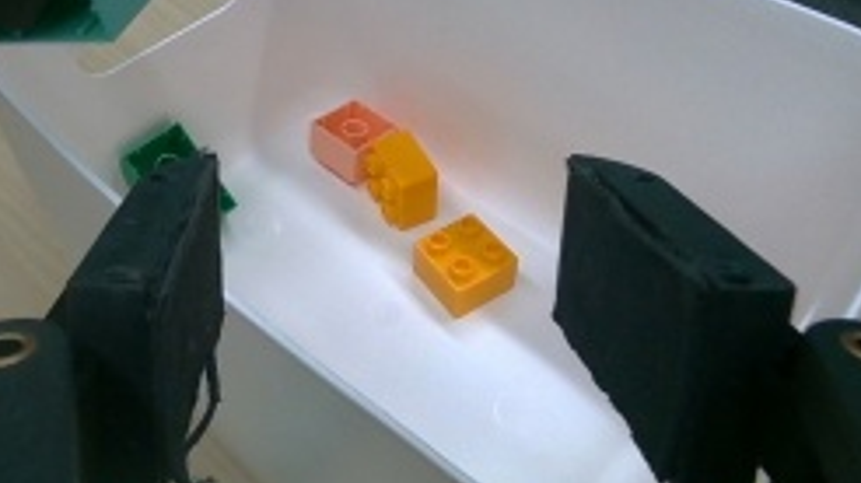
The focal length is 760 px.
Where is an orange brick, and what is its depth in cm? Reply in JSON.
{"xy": [467, 264], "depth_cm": 31.3}
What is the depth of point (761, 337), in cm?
6.8
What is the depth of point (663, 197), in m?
0.084
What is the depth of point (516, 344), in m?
0.309
